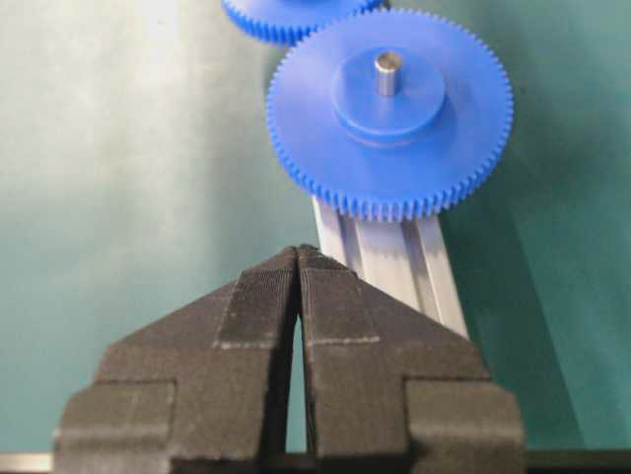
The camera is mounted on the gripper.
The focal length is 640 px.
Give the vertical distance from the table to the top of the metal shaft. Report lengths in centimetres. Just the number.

8.1

